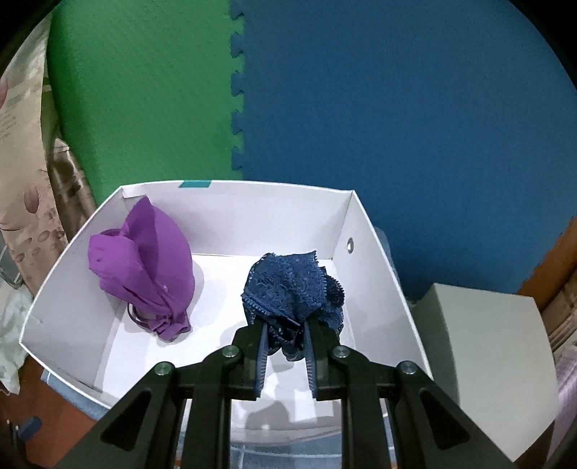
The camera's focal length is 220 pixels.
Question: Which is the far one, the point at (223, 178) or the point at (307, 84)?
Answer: the point at (223, 178)

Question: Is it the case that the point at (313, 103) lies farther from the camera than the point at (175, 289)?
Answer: yes

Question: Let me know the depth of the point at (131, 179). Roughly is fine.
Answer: 44 centimetres

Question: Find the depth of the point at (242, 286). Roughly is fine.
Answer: 26 centimetres

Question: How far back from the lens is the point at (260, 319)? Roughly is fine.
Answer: 10 centimetres

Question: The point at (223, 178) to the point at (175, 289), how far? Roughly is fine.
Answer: 29 centimetres

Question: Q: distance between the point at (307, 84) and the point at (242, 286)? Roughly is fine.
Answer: 31 centimetres

